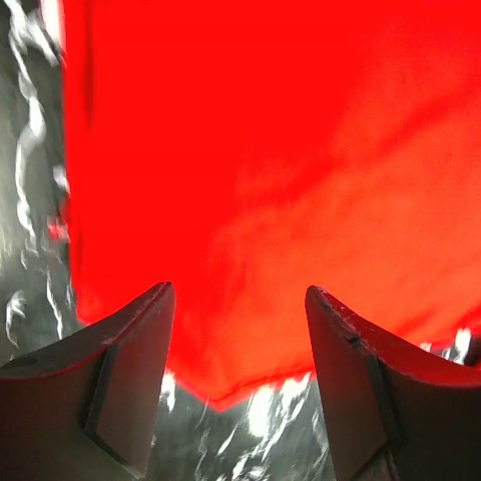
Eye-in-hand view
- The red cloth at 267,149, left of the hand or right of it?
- Right.
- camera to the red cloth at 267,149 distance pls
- 0.19 meters.
